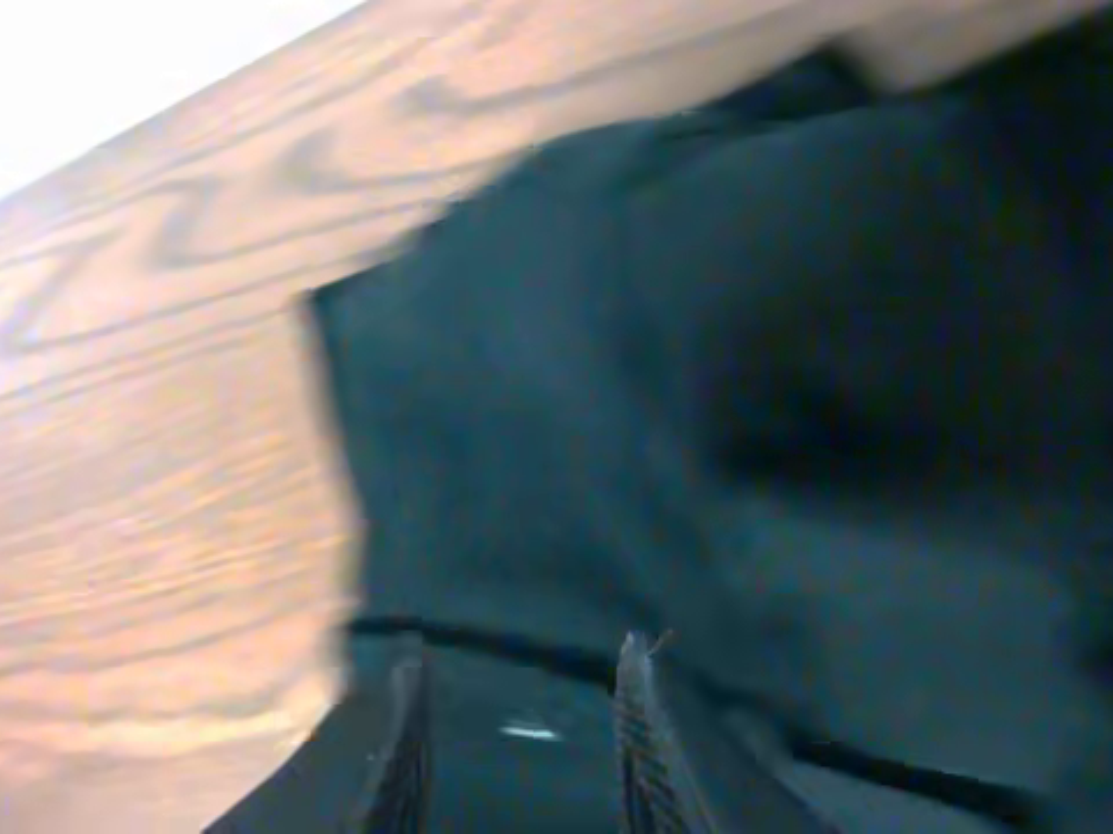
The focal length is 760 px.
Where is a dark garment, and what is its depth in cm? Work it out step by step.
Position in the image: (794, 383)
Edge pixels: (790, 70), (803, 735)
Size in pixels = sqrt((803 - 790)**2 + (735 - 70)**2) = 665 px
Real size ~ 23.3 cm
Distance from the camera = focal length * real size / size in pixels = 760 * 23.3 / 665 = 26.6 cm
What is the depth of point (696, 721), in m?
0.070
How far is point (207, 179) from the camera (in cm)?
40.1
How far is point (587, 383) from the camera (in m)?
0.284
